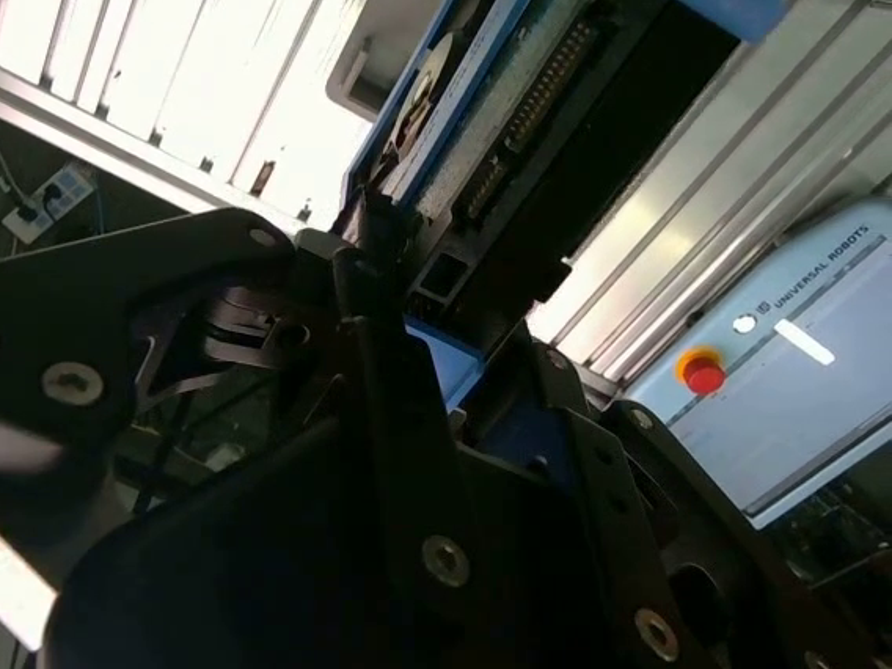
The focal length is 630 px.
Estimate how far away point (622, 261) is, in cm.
49.6
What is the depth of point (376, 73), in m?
0.412
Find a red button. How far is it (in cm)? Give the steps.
Pixel: (701, 372)
Edges: (689, 361), (716, 389)
Apparent size = sqrt((716 - 689)**2 + (389 - 361)**2) = 39 px
Real size ~ 3.0 cm
Distance = focal length * real size / apparent size = 630 * 3.0 / 39 = 48.5 cm
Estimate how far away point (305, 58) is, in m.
0.420
